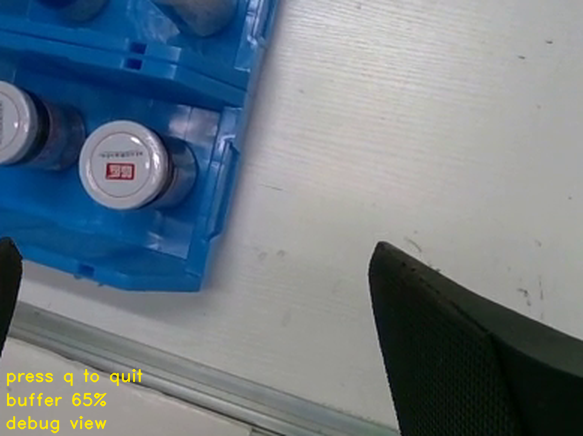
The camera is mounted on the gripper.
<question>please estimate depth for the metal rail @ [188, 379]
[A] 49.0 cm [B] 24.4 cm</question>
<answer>A</answer>
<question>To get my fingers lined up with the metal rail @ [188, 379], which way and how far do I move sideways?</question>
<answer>Left by 1.9 cm</answer>
